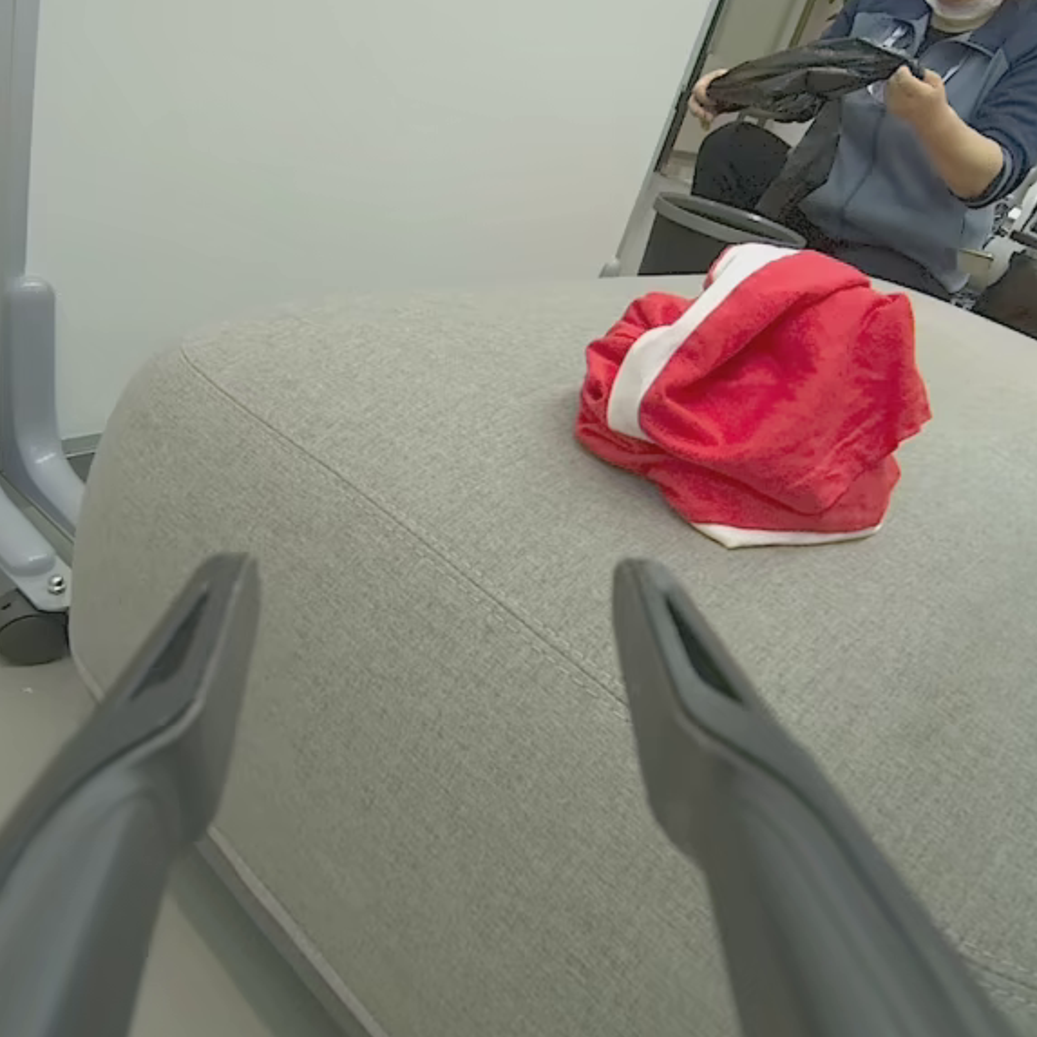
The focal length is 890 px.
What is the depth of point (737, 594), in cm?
34.7
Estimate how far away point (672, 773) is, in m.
0.086
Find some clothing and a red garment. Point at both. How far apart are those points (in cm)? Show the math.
Clothing: pixel (887, 201), depth ≈ 160.1 cm
Red garment: pixel (750, 400), depth ≈ 37.5 cm
Offset in the image plane ≈ 92.1 cm
Depth offset = 160.1 − 37.5 = 122.6 cm
Straight-line distance = √(offset in the image plane² + depth offset²) = √(92.1² + 122.6²) = 153.3 cm
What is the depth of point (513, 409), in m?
0.433
